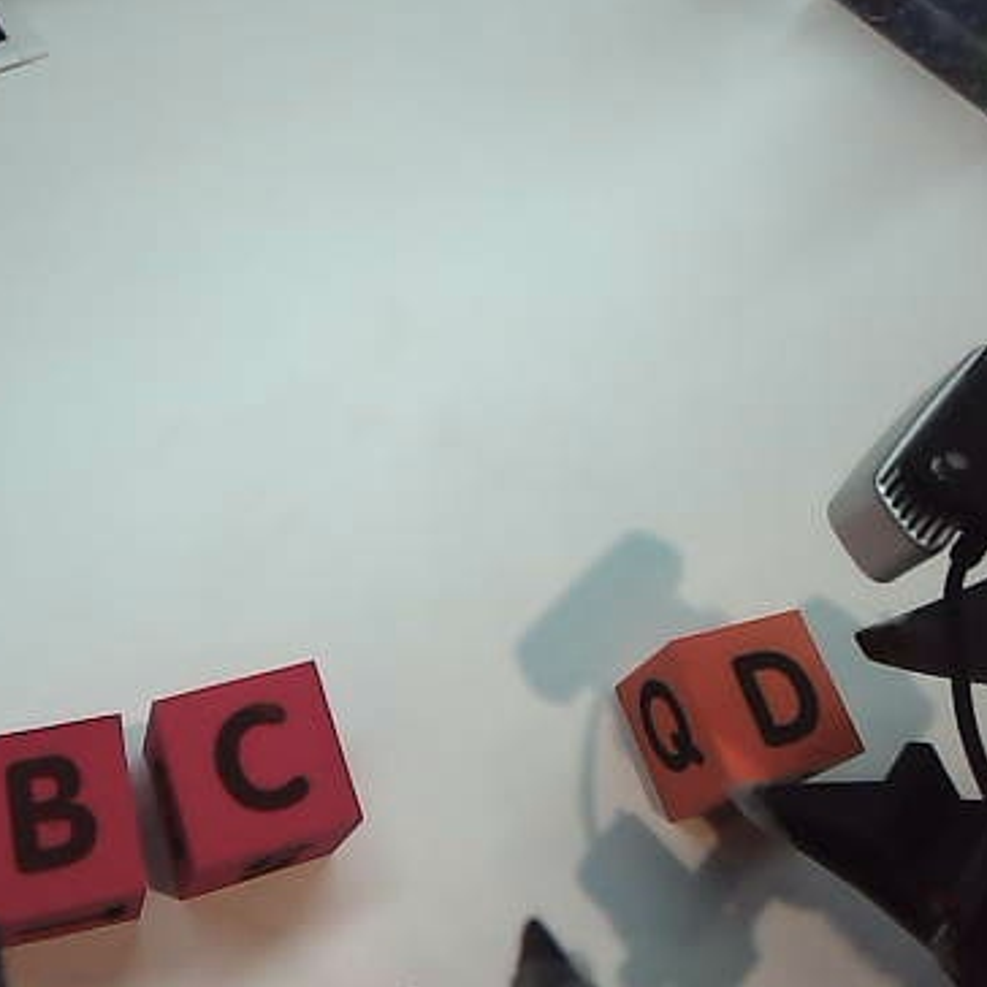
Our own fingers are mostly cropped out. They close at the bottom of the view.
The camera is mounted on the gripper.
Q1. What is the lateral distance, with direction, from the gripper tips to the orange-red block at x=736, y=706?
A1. 12.3 cm to the right

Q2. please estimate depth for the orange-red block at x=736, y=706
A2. About 39.8 cm

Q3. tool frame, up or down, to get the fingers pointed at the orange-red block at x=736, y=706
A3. Down

